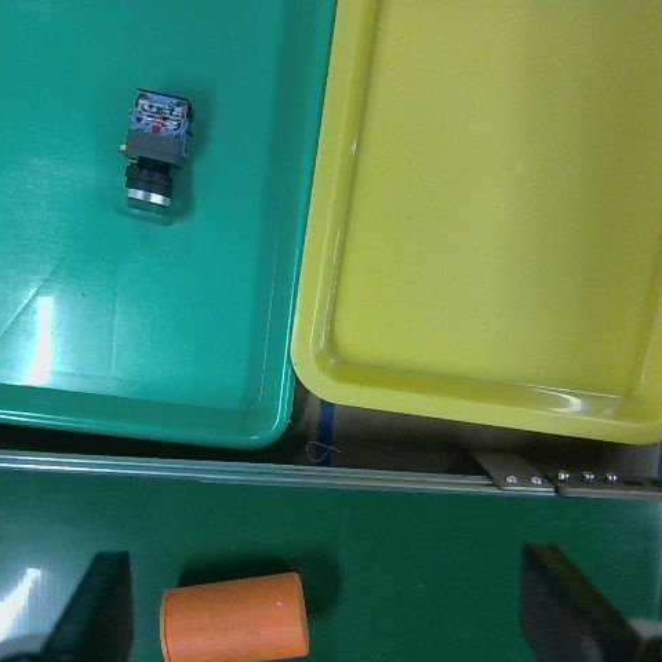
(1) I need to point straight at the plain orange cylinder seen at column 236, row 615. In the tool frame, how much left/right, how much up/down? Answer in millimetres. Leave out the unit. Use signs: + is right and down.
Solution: [-35, 124]
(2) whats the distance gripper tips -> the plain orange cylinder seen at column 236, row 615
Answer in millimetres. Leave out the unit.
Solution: 232
